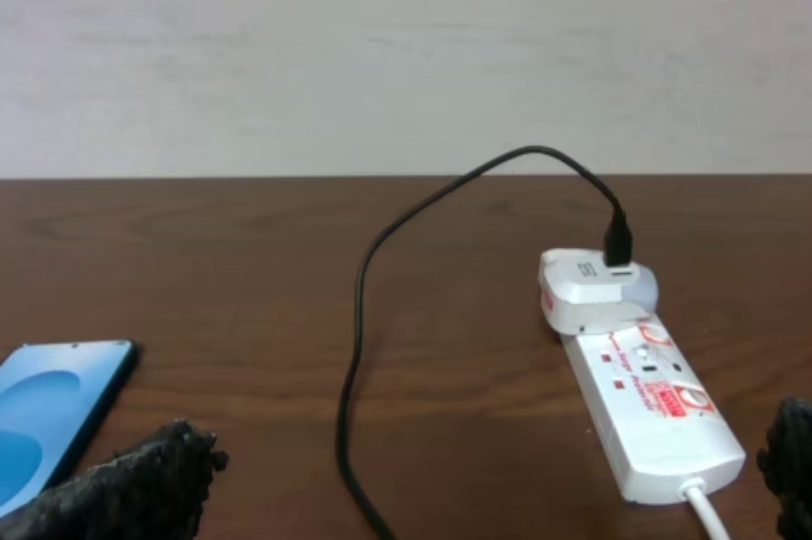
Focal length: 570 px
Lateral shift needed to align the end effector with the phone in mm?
Probably 232 millimetres left.

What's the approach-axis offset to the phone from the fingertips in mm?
Something like 140 millimetres.

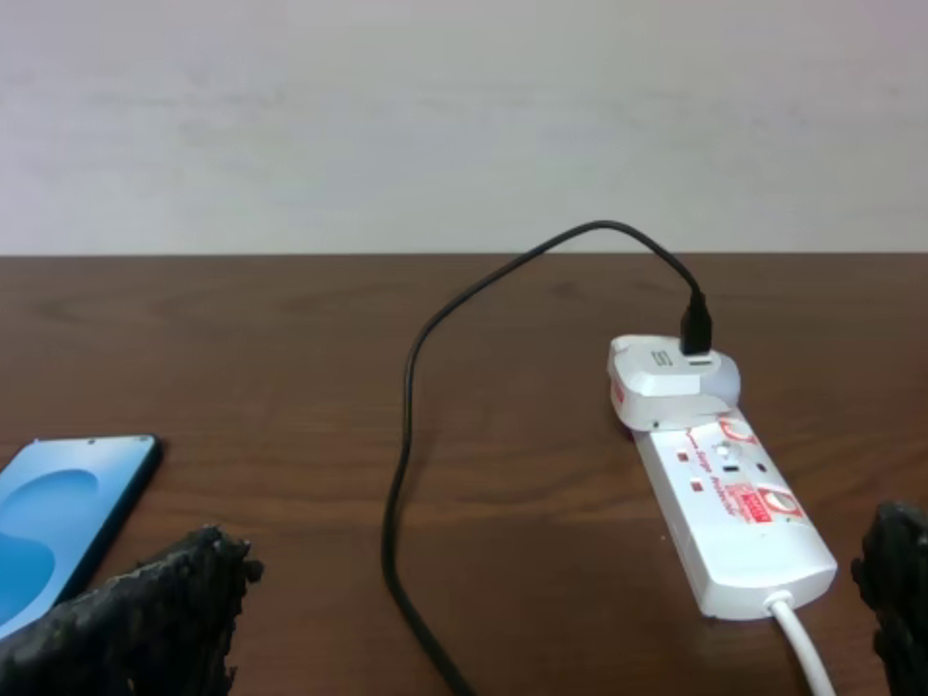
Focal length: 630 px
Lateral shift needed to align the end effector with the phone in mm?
Probably 232 millimetres left.

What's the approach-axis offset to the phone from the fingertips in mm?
Something like 140 millimetres.

